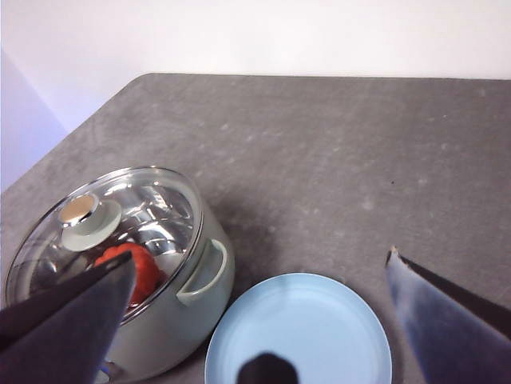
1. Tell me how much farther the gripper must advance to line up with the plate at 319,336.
21.2 cm.
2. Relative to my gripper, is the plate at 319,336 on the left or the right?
Right.
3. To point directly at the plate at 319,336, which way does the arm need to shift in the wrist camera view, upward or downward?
Down.
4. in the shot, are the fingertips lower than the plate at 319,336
No.
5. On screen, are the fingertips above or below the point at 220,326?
Above.
